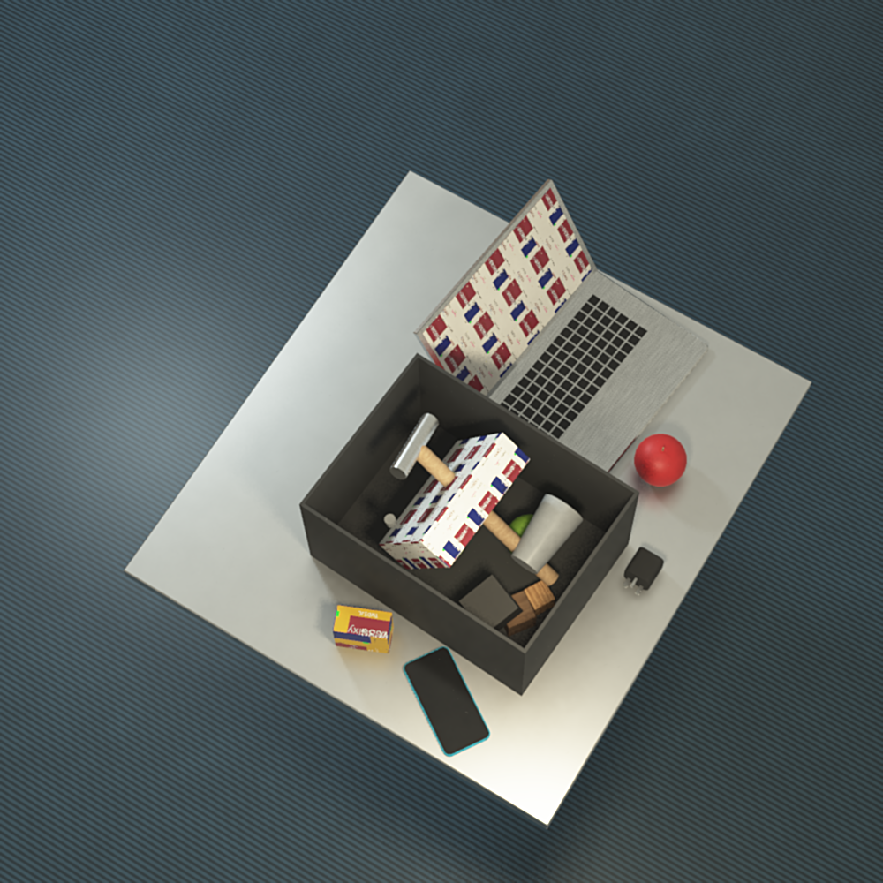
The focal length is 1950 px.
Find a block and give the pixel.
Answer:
(539, 597)

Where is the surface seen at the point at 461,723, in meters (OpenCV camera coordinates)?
(0.030, 0.426, 2.950)

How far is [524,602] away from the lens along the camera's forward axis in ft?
9.780

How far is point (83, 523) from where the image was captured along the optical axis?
3904mm

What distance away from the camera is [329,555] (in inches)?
118.00

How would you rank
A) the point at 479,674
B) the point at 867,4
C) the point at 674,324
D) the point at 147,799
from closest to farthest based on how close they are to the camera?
1. the point at 479,674
2. the point at 674,324
3. the point at 147,799
4. the point at 867,4

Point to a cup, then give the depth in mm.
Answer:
(546, 533), 2936 mm

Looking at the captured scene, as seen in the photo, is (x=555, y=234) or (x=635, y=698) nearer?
(x=555, y=234)

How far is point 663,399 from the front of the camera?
124.12 inches

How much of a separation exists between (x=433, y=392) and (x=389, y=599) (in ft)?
1.078

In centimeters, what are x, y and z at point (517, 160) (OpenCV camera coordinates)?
(16.5, -60.8, 422.2)

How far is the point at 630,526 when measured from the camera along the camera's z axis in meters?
2.977

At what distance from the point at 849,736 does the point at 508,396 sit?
42.27 inches

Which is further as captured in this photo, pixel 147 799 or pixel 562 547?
pixel 147 799

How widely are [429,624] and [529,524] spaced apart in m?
0.215

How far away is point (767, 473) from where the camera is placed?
12.879 ft

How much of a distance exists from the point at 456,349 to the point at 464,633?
18.43 inches

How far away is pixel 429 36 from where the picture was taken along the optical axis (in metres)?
4.351

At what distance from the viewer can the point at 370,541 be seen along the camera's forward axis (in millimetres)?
3073
